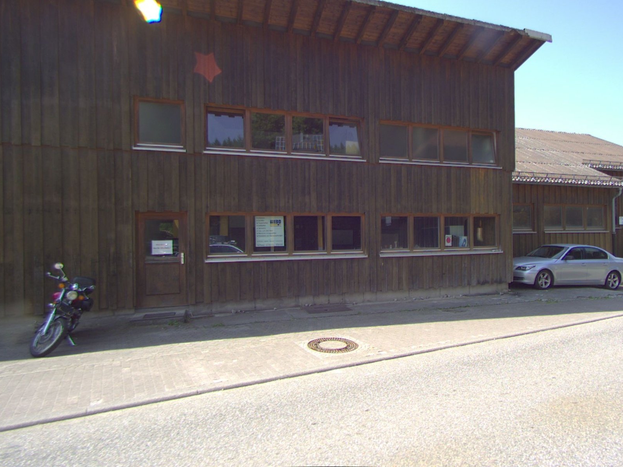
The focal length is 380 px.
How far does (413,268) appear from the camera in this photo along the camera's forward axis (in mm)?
10348

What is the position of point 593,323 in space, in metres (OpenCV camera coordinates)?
(5.44, 1.68, 7.07)

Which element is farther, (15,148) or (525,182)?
(525,182)

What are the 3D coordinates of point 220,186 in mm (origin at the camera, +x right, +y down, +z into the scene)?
(-2085, -1041, 8977)

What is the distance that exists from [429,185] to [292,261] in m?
4.35

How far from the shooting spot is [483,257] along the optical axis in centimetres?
1100

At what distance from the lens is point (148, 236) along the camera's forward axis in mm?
8795

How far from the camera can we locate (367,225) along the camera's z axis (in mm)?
10009

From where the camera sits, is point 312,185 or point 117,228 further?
point 312,185

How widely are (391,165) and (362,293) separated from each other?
11.1 feet

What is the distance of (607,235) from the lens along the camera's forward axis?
1580 centimetres

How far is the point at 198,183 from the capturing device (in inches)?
350

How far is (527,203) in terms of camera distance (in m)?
14.8

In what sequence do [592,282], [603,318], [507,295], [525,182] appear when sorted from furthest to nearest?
1. [525,182]
2. [592,282]
3. [507,295]
4. [603,318]

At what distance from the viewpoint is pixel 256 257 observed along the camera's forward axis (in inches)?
362

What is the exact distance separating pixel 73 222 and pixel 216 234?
2819 mm

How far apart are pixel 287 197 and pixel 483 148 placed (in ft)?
21.5

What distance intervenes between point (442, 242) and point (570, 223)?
26.0 feet

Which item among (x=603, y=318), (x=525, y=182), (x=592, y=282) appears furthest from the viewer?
(x=525, y=182)

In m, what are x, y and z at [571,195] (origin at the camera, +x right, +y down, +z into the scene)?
(10.82, -1.53, 15.31)

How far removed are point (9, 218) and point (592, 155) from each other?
77.8ft

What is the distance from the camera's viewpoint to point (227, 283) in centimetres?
902

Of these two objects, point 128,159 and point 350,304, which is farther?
point 350,304
